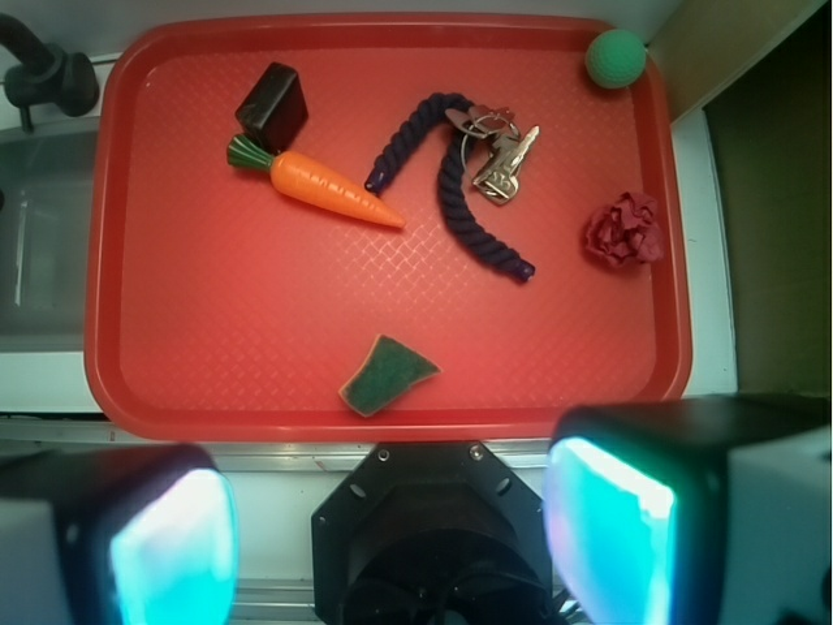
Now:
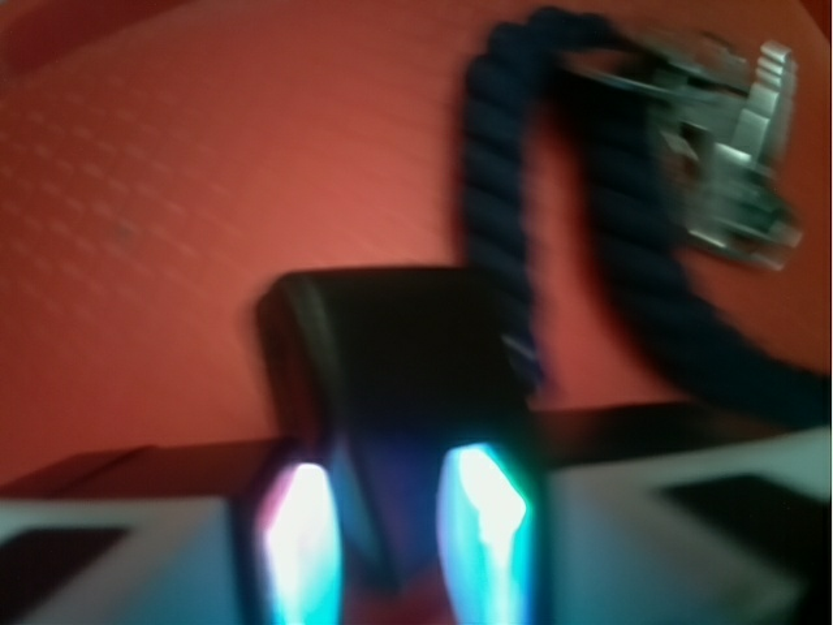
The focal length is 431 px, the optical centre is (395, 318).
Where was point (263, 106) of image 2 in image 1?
[369, 91]
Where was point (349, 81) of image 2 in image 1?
[400, 94]
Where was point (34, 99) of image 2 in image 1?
[296, 57]
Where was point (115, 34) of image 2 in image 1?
[331, 47]
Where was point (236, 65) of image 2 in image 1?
[366, 75]
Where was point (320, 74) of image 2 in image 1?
[392, 88]
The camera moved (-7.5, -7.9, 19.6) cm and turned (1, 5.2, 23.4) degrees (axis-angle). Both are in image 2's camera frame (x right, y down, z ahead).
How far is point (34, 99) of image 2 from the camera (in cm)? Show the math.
Match in image 1: (296, 57)
Lens distortion: too large to triangulate
Depth ~ 9.8 cm
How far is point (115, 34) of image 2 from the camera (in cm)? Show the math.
Match in image 1: (331, 47)
Lens distortion: too large to triangulate
Depth ~ 10.1 cm
